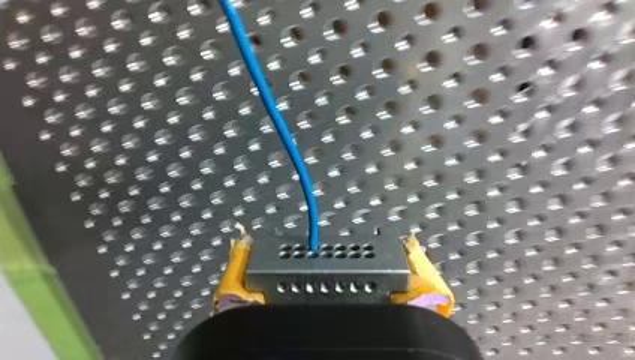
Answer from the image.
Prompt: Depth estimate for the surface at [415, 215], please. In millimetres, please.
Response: About 247 mm.

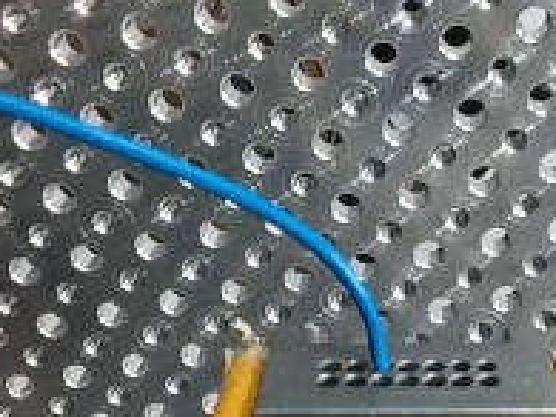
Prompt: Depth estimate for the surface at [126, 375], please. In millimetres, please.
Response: About 285 mm.

